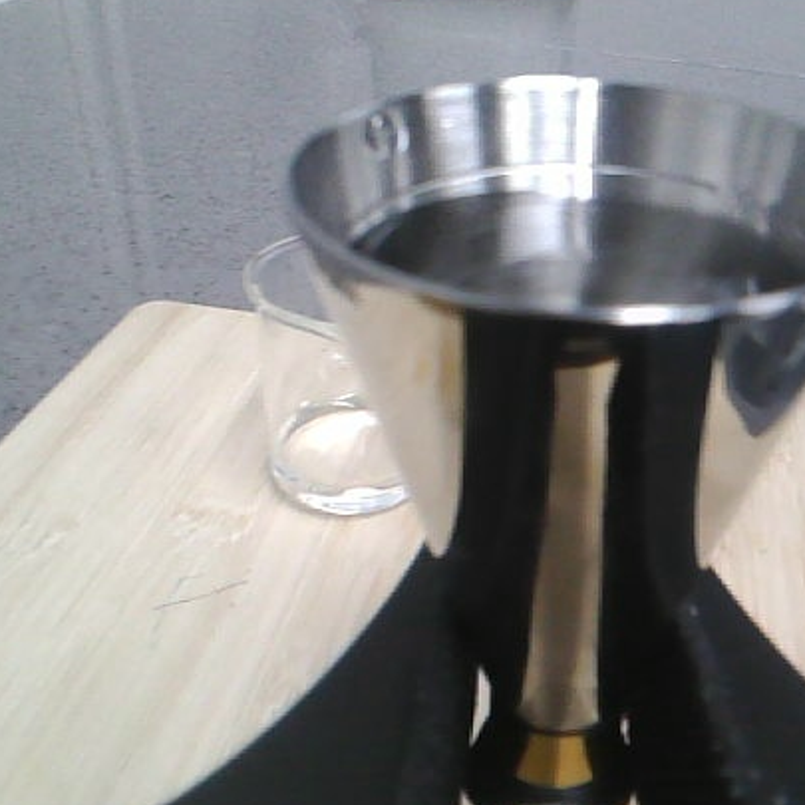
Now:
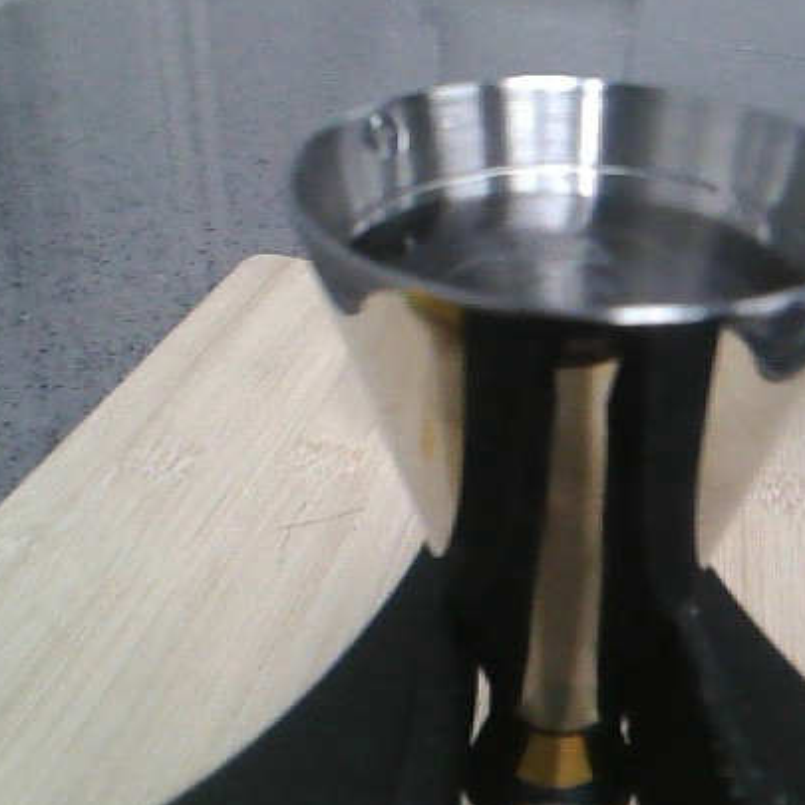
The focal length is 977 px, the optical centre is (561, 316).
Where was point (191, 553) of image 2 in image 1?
[54, 642]
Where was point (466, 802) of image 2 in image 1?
on the gripper
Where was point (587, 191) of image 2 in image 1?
moved
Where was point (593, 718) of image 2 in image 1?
moved
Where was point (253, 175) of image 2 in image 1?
[157, 211]
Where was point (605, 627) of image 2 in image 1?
on the gripper
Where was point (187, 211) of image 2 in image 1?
[84, 253]
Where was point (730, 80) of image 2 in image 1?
hidden
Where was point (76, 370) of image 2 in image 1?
out of view
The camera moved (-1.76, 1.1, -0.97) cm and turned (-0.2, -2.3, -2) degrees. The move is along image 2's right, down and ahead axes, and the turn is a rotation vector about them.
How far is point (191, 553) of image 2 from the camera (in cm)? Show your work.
In image 1: (54, 642)
Lens distortion: small
With the camera's turn undone = (54, 642) rotated by (0.2, 2.3, 2) degrees = (93, 615)
Parallax in x = 93 - 191 = -98 px
Pixels from centre = 93 - 561 = -468 px
Depth = (focal length * move right - pixels from centre * move ahead) / parallax = (977 * (-1.76) - (-468) * (-0.97)) / (-98) = (-1719.52 - 453.96) / (-98) = -2173.48 / (-98) = 22.2 cm
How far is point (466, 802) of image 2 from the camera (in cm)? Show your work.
In image 1: it moves with the camera, so can't triangulate
Estimated depth ≈ 6.3 cm
